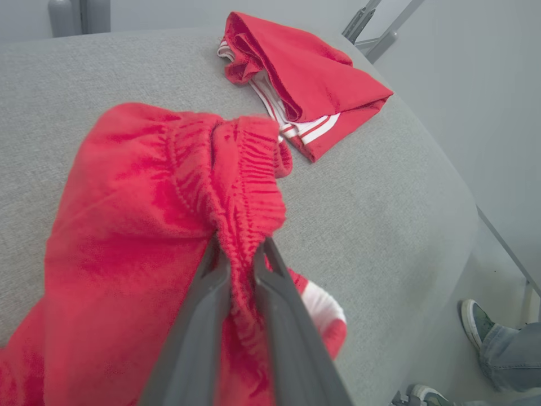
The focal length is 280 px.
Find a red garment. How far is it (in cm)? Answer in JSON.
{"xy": [322, 96], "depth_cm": 34.3}
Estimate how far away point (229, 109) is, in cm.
29.7
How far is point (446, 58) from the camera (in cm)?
88.4
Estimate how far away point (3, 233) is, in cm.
17.0
